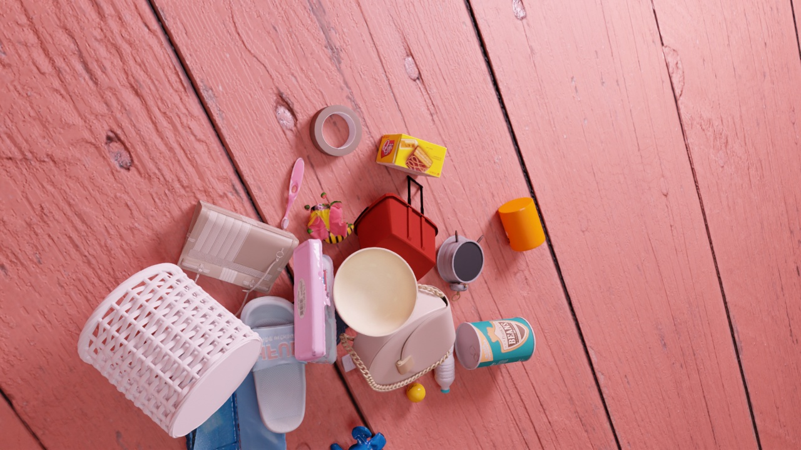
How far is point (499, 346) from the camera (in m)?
1.198
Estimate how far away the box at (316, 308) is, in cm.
98.9
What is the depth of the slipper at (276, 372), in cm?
97.9
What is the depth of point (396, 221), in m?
1.050
